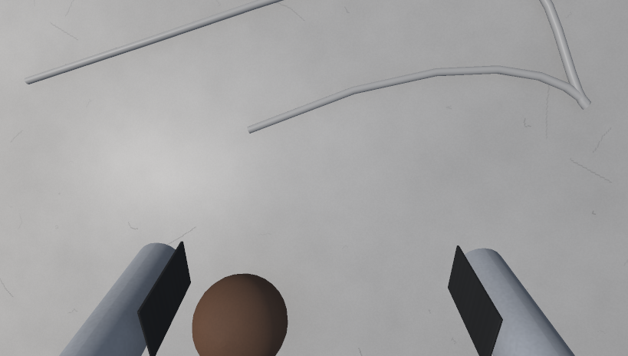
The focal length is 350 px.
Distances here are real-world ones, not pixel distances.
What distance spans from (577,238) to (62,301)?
0.268 metres

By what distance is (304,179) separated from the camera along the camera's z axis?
177 mm

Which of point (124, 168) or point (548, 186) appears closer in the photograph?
point (548, 186)

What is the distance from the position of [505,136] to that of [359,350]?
12.6 cm

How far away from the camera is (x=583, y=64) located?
16.0 centimetres

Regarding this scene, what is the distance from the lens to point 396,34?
171mm

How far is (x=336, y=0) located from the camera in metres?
0.175

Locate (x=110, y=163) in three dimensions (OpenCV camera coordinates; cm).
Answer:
(-11.2, -0.8, 19.1)

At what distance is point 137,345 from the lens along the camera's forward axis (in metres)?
0.081

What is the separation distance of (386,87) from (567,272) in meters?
0.121

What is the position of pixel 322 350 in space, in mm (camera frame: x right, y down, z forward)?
(4, 87, 176)

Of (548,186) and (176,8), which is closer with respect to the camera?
(548,186)

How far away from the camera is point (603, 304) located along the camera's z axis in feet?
0.522

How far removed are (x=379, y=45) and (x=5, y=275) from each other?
24.4 centimetres

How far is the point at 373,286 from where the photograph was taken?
0.566ft

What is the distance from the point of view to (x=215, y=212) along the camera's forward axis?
183mm
